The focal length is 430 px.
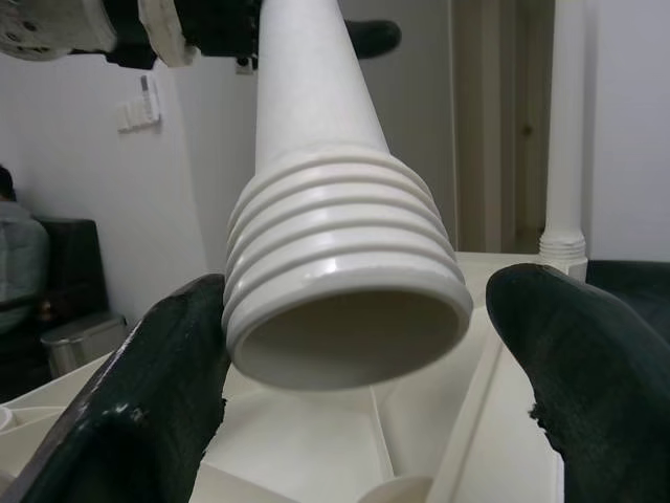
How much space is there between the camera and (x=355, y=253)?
66 mm

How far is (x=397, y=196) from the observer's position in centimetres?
7.4

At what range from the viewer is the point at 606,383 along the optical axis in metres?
0.06

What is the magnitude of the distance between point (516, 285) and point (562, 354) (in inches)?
0.71

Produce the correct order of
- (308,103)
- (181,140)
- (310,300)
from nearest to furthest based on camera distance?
(310,300), (308,103), (181,140)

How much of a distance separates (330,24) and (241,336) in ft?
0.33

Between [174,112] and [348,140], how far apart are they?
87.6 cm

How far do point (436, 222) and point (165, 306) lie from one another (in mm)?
53

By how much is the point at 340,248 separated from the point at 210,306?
0.093ft

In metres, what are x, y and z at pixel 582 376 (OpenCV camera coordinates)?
(0.040, 0.021, 0.067)

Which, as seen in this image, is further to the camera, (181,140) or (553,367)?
(181,140)

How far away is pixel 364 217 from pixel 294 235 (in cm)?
1.2

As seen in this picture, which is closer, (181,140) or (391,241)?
(391,241)

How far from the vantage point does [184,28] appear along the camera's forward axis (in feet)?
0.62

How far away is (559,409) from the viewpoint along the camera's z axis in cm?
7.4

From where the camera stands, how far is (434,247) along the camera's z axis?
74mm

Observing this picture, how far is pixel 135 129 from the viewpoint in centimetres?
95.1

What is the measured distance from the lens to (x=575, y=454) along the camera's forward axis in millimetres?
69

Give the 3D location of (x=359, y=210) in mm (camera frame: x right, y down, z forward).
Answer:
(4, -6, 71)

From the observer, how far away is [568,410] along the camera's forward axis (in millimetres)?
71

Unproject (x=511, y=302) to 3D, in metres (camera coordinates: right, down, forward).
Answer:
(0.037, 0.012, 0.087)

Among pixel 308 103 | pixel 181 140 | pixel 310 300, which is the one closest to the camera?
pixel 310 300
